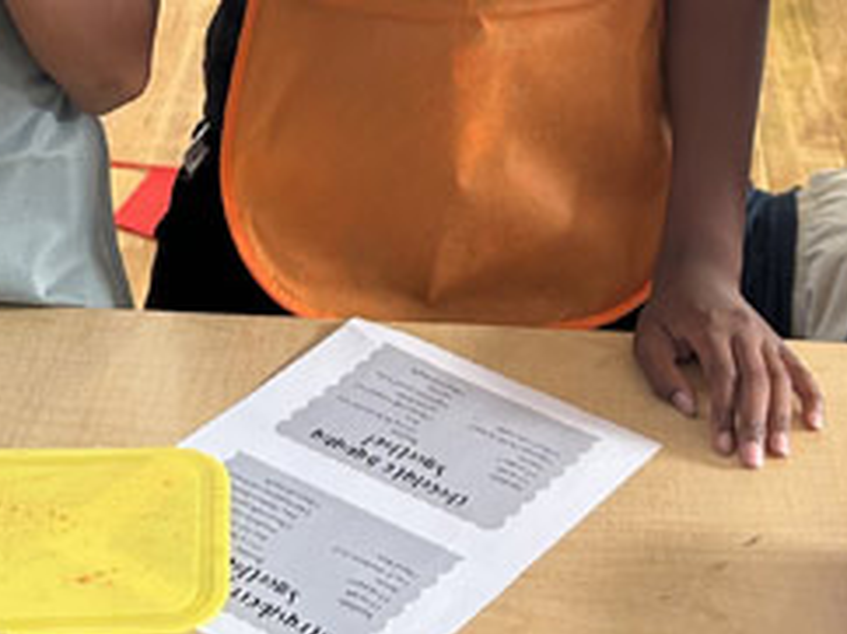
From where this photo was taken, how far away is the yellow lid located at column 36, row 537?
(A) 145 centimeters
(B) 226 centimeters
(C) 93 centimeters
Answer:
A
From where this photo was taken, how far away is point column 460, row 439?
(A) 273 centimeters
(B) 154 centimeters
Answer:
B
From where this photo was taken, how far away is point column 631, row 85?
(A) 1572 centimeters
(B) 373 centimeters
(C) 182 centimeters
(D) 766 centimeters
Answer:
C
